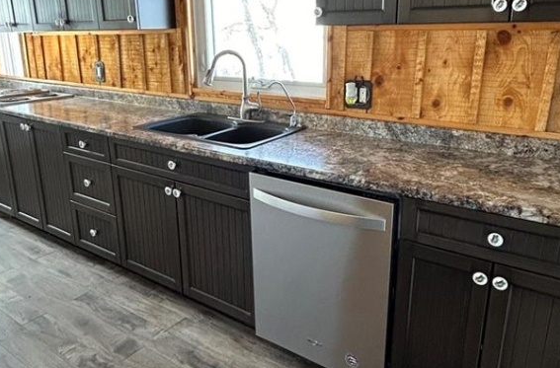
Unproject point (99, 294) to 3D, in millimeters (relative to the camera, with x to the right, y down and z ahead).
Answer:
(-997, 606, 2492)

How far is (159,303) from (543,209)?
74.2 inches

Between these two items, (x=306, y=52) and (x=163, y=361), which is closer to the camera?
(x=163, y=361)

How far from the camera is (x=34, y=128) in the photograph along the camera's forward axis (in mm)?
2847

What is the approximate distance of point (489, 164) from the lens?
1.74m

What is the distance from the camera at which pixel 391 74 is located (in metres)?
2.08

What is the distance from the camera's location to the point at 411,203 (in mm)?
1507

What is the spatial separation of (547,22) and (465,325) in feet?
3.37

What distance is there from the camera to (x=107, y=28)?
2751 mm

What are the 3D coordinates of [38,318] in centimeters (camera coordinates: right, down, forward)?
(-122, 67, 229)

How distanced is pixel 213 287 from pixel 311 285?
62cm

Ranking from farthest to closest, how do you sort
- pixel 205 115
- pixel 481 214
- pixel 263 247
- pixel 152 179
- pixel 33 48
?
pixel 33 48, pixel 205 115, pixel 152 179, pixel 263 247, pixel 481 214

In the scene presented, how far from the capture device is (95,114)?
2.82 metres

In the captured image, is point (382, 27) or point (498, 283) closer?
point (498, 283)

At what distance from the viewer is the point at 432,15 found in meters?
1.58

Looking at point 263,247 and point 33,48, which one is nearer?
point 263,247

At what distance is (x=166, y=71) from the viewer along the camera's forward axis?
298cm

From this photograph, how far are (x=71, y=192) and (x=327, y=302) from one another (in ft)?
6.02

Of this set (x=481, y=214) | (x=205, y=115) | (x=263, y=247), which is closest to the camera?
(x=481, y=214)

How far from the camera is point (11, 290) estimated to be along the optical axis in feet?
8.28

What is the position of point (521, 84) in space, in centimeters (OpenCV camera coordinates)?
(98, -41, 179)

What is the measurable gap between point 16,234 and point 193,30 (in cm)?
194

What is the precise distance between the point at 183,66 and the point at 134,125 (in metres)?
0.61
